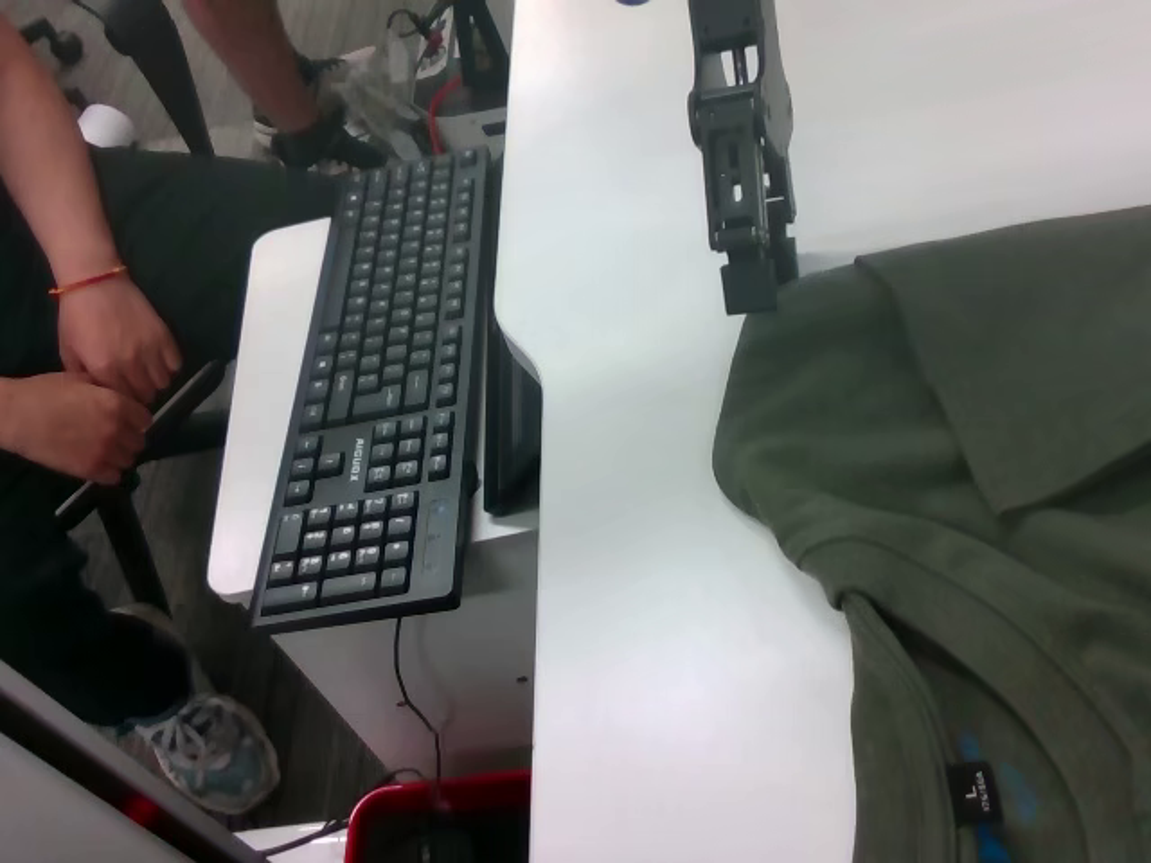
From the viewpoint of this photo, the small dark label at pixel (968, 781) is 11.9 in away.
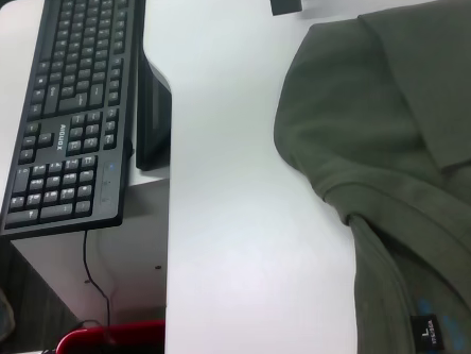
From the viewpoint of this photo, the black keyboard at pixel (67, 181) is 26.0 in away.
